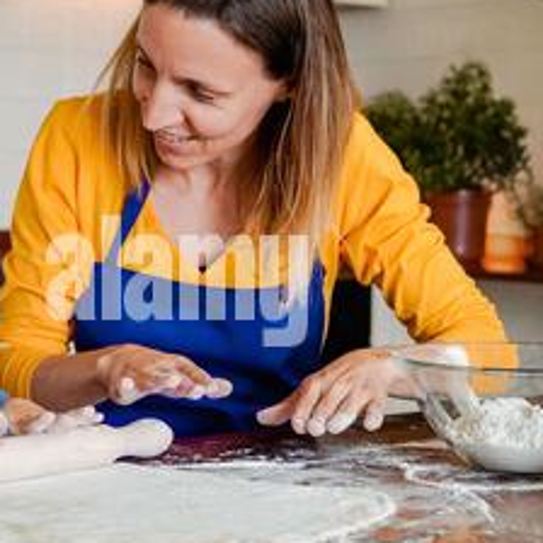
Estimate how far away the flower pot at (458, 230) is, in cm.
362.5
